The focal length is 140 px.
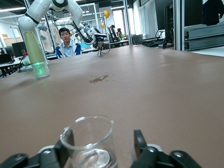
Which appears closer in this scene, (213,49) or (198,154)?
(198,154)

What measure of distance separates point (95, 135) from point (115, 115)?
0.06m

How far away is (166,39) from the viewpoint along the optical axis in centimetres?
110.6

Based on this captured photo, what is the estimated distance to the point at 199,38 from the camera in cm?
77.5

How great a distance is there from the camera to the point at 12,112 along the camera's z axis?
349 millimetres

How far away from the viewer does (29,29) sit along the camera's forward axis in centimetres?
101.3

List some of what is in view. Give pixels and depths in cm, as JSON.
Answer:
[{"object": "seated person", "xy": [67, 45], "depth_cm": 237.6}, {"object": "cup", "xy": [89, 142], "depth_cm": 19.6}]

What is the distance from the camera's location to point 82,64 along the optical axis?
2.996 ft

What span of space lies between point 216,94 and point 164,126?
145 millimetres

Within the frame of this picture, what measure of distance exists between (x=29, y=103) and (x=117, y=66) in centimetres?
40.5

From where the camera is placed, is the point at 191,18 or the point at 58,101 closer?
the point at 58,101

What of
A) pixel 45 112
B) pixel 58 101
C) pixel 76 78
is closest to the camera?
pixel 45 112

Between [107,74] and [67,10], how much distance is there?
800 millimetres

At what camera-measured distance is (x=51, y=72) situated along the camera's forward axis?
2.761 ft

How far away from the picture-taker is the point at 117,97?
1.078ft

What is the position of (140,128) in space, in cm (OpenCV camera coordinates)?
(4.2, 6.7, 20.6)

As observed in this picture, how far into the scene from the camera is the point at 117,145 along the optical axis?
0.18m

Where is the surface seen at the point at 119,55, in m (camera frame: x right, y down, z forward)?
(0.053, -0.231, 1.067)
